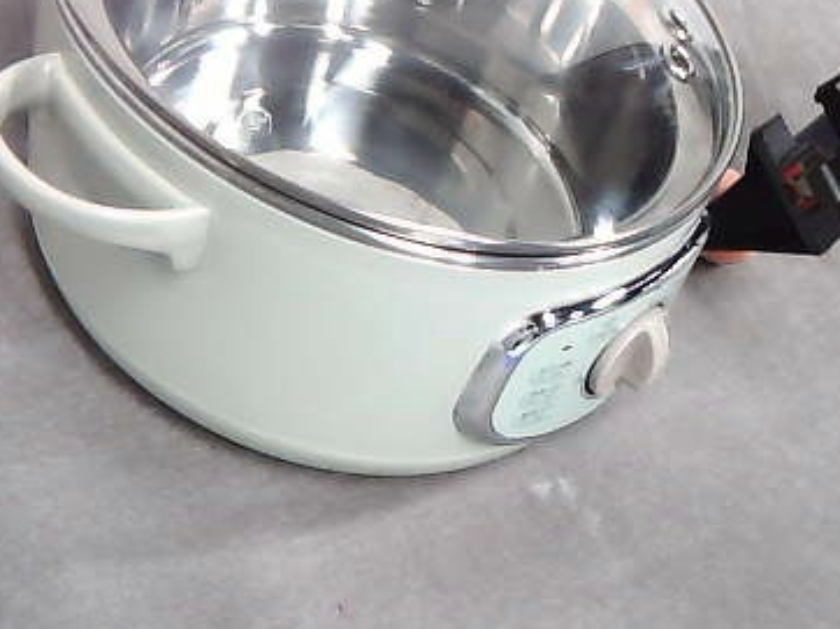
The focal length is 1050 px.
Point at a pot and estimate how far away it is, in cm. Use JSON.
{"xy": [365, 179], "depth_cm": 49.0}
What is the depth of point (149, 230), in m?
0.292
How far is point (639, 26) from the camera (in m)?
0.428
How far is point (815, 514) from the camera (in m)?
0.482
